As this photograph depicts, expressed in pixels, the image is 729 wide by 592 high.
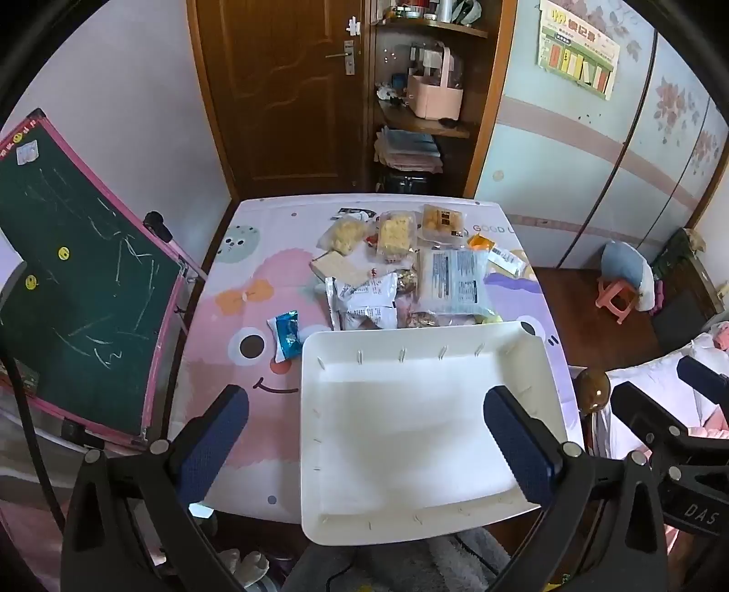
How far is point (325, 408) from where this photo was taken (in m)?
0.359

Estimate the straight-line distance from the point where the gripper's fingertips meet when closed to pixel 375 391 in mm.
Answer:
256

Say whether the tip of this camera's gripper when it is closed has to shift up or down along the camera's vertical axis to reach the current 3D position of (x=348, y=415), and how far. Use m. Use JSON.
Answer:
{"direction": "down", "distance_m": 0.108}

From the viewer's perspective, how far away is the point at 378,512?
28.3 centimetres

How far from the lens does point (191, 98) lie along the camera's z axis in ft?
2.934

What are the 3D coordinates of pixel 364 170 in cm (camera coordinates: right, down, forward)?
(0.8, -80.7, 150.1)

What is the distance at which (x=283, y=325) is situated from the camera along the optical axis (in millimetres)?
410

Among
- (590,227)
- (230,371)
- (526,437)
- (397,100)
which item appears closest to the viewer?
(526,437)

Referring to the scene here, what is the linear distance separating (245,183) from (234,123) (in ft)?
1.399

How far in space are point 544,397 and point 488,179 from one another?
0.925 metres

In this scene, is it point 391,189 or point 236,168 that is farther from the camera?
point 236,168

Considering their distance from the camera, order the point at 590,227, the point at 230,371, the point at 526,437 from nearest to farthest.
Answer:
the point at 526,437 < the point at 230,371 < the point at 590,227

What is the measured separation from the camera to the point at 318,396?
1.198 ft

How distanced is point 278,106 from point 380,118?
539 mm

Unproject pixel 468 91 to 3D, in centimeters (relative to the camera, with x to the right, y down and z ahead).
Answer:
(37.8, -78.3, 72.8)

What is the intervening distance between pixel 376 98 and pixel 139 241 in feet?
4.101

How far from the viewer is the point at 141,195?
0.760 m

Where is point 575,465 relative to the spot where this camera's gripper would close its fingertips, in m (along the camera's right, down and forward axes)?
(0.062, 0.011, -0.076)

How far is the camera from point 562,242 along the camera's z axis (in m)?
1.217

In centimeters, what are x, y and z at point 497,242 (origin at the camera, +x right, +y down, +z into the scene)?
(29.1, -14.5, 54.6)

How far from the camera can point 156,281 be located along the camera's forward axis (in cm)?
56.8

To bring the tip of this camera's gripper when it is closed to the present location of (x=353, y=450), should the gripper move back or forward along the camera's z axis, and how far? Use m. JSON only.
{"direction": "forward", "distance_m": 0.200}

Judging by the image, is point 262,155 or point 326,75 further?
point 262,155

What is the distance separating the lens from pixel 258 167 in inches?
56.71

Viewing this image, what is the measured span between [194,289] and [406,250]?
1.134m

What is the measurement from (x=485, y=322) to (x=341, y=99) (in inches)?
51.82

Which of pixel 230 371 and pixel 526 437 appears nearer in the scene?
pixel 526 437
